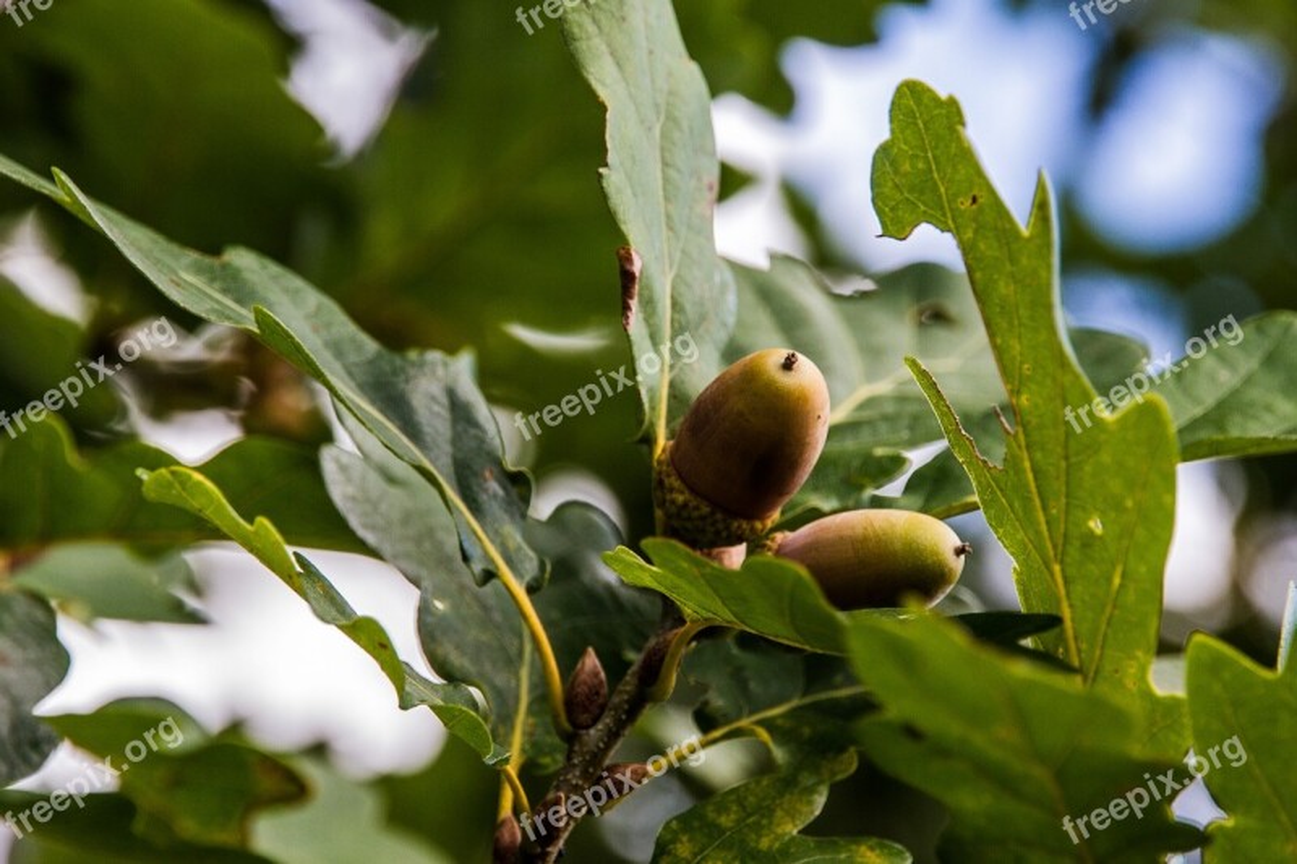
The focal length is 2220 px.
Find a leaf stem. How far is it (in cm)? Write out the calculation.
Location: (527, 616)
Endpoints: (446, 487), (569, 736)
Size in pixels = √((569 − 446)² + (736 − 487)²) = 278 px
Physical size ≈ 3.6 cm
Depth = focal length × physical size ÷ size in pixels = 2220 × 3.6 ÷ 278 = 28.7 cm
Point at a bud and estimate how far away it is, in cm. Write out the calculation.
Location: (586, 692)
Endpoints: (581, 730), (592, 649)
Size in pixels = √((592 − 581)² + (730 − 649)²) = 82 px
Physical size ≈ 1.0 cm
Depth = focal length × physical size ÷ size in pixels = 2220 × 1.0 ÷ 82 = 27.1 cm
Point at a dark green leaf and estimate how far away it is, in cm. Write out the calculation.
Location: (1049, 466)
Endpoints: (913, 81), (1171, 752)
Size in pixels = √((1171 − 913)² + (752 − 81)²) = 719 px
Physical size ≈ 8.1 cm
Depth = focal length × physical size ÷ size in pixels = 2220 × 8.1 ÷ 719 = 25.0 cm
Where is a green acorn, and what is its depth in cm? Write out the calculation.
Location: (743, 449)
Endpoints: (680, 538), (808, 359)
Size in pixels = √((808 − 680)² + (538 − 359)²) = 220 px
Physical size ≈ 2.7 cm
Depth = focal length × physical size ÷ size in pixels = 2220 × 2.7 ÷ 220 = 27.2 cm
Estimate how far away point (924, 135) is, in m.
0.26
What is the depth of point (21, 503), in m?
0.36
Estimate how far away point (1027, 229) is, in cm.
24.9
